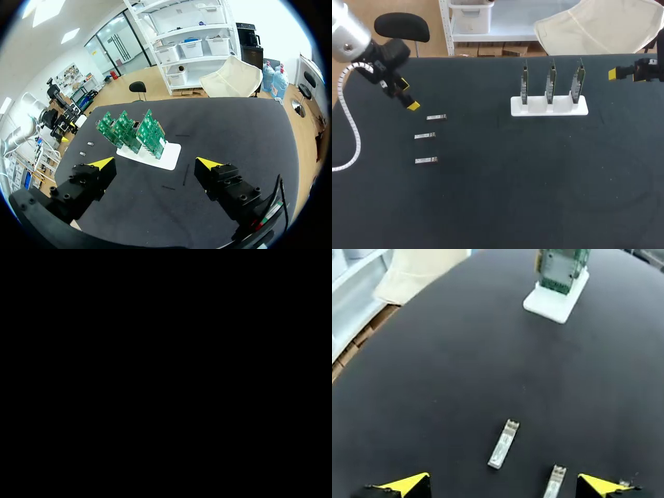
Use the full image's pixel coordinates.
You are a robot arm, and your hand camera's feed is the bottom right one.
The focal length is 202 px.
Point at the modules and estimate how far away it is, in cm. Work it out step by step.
Location: (502, 443)
Endpoints: (493, 468), (514, 422)
Size in the image = √((514 − 493)² + (468 − 422)²) = 51 px
Real size ≈ 5.8 cm
Distance from the camera = focal length × real size / size in the image = 202 × 5.8 / 51 = 23.0 cm
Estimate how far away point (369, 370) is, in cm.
26.3
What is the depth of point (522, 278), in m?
0.367
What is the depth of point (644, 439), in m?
0.227
